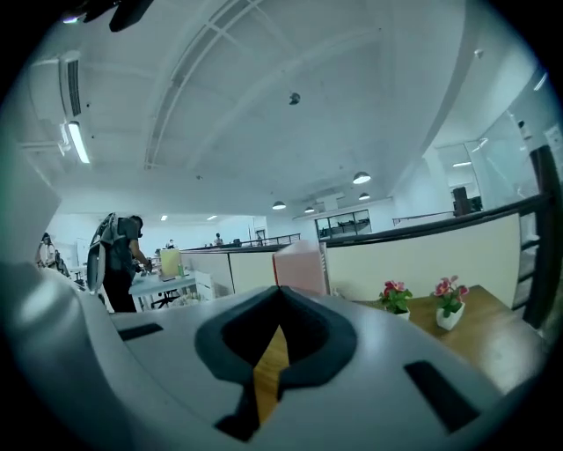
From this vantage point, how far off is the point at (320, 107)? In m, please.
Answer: 2.25m
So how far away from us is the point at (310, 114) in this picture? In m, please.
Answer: 2.42m
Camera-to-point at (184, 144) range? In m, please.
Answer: 2.60m
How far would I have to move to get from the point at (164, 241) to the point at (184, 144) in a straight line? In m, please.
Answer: 4.16m
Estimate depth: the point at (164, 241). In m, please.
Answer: 4.46m
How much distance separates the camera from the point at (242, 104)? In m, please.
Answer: 2.00m
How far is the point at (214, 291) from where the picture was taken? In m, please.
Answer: 0.93m
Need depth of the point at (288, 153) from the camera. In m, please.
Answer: 3.82m
